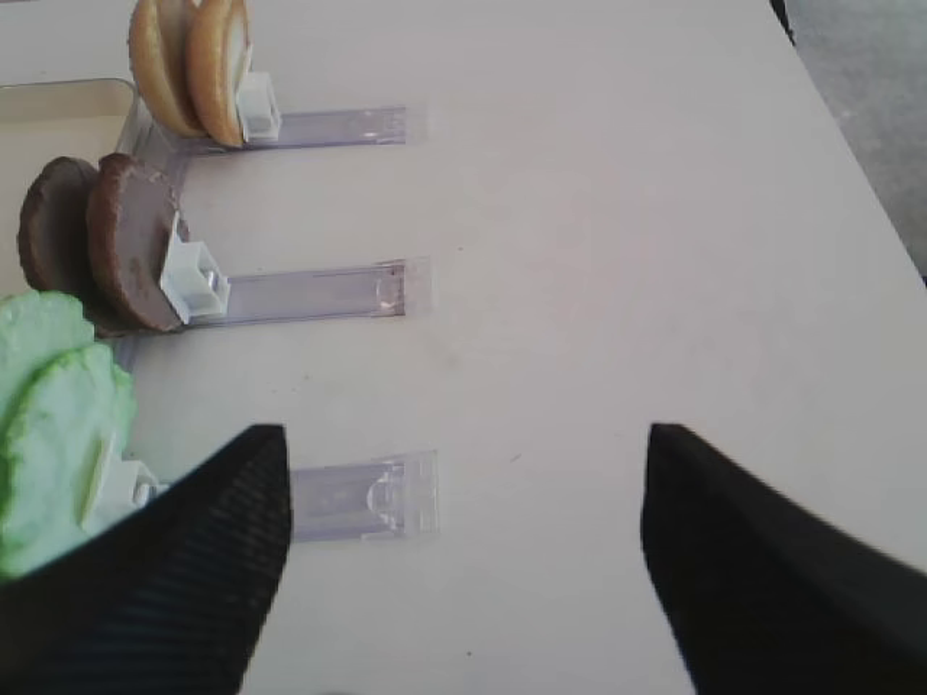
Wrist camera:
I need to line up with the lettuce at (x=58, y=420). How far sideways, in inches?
left 6.0

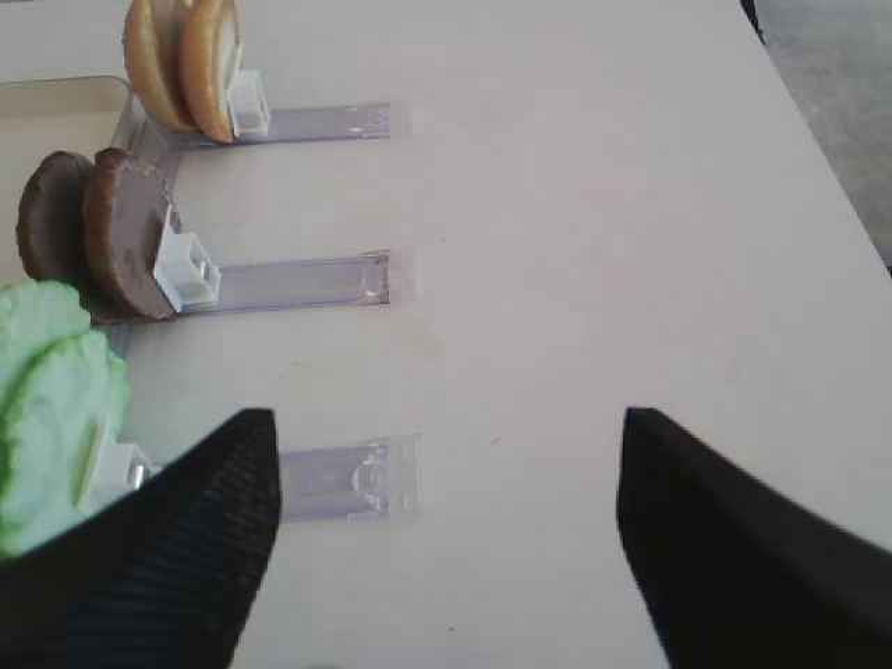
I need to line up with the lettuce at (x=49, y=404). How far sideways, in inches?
left 6.0

